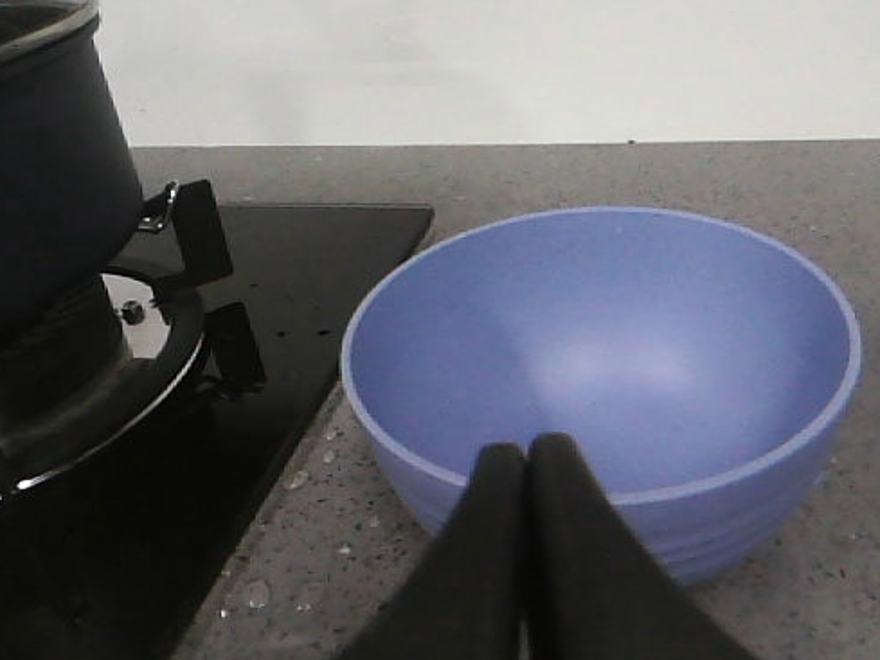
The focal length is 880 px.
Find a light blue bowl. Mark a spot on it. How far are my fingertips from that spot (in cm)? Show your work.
Where the fingertips would meet: pixel (535, 504), depth ≈ 11.7 cm
Light blue bowl: pixel (673, 338), depth ≈ 32.0 cm
Forward = object depth − fingertip depth = 32.0 − 11.7 = 20.3 cm
Right of the fingertips ≈ 5.1 cm
Down from the fingertips ≈ -0.5 cm
Total distance = √(forward² + right² + down²) = √(20.3² + 5.1² + (-0.5)²) = 20.9 cm
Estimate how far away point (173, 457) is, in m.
0.324
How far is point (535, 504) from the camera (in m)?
0.094
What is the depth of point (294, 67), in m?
0.590
